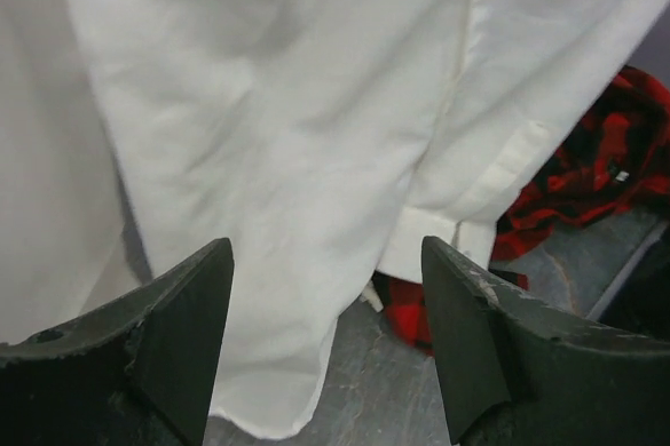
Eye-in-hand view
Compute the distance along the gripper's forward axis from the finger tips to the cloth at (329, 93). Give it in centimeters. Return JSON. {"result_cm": 10.4}
